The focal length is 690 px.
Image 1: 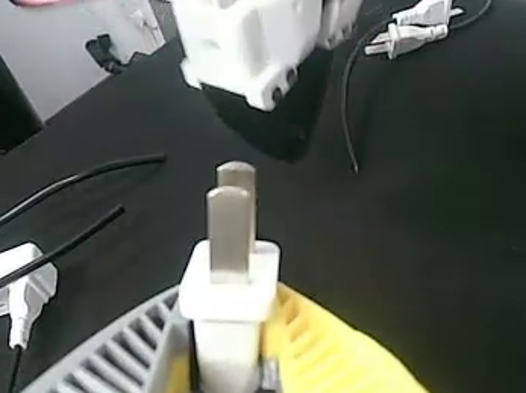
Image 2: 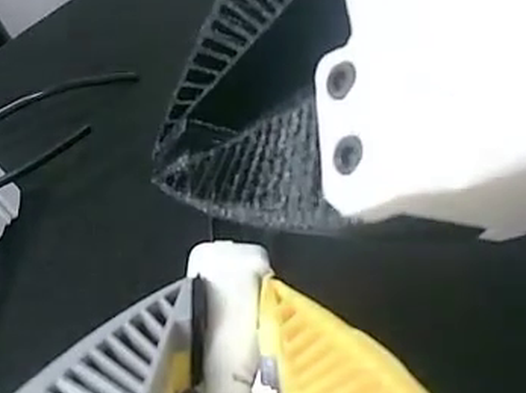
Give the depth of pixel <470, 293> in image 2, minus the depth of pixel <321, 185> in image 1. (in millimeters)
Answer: -114 millimetres
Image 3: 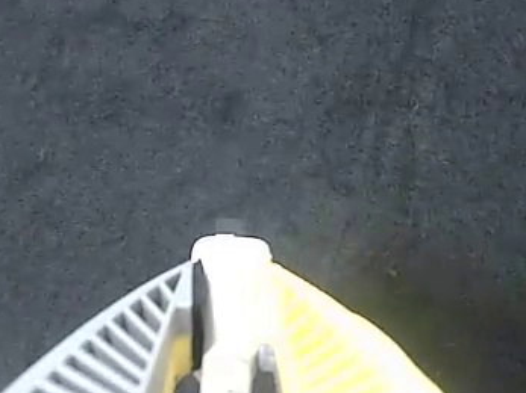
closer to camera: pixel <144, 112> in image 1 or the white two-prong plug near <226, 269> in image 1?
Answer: the white two-prong plug near <226, 269> in image 1
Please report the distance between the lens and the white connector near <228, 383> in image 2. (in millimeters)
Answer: 121 millimetres
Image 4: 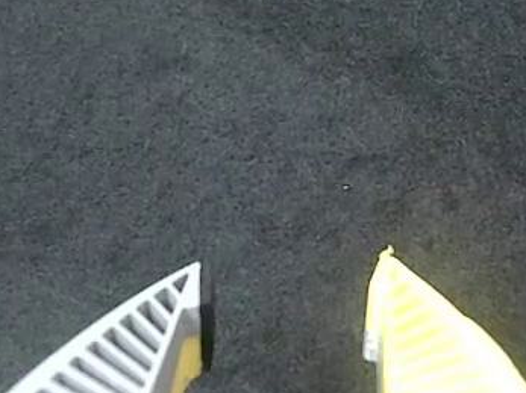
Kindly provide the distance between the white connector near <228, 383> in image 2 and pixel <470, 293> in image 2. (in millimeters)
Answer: 176 millimetres
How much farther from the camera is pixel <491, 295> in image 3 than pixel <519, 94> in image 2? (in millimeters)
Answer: 134 millimetres
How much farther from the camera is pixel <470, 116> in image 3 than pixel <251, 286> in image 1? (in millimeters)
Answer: 110 millimetres
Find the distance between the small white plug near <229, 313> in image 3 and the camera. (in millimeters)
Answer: 130 millimetres
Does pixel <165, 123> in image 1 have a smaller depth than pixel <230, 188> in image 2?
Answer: no
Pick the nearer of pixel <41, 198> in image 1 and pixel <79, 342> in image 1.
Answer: pixel <79, 342> in image 1
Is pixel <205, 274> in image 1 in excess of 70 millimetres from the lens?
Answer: yes
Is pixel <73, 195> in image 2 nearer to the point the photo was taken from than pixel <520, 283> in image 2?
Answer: no
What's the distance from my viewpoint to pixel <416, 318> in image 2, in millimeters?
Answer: 273 millimetres
